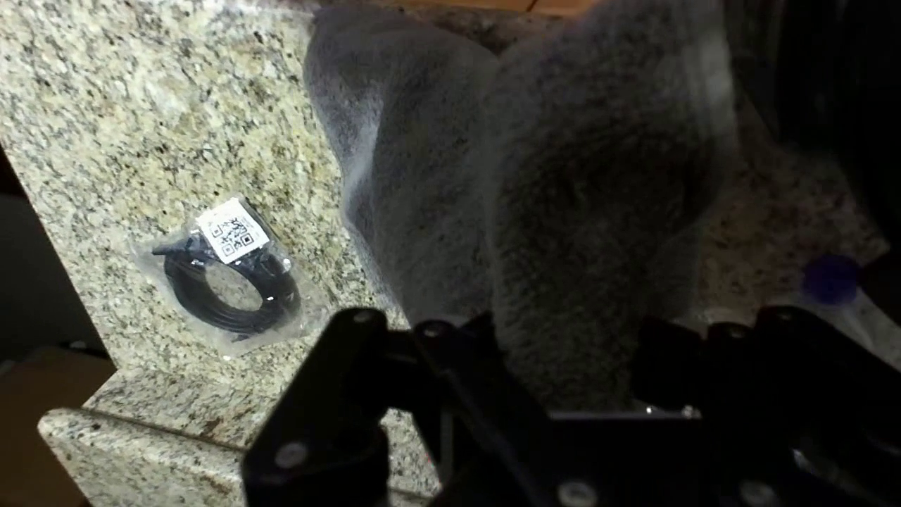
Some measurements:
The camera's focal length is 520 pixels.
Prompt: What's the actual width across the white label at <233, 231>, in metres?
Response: 0.046m

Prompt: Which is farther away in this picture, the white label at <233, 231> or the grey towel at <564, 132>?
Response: The white label

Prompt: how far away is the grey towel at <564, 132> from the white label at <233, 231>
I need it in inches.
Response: 17.2in

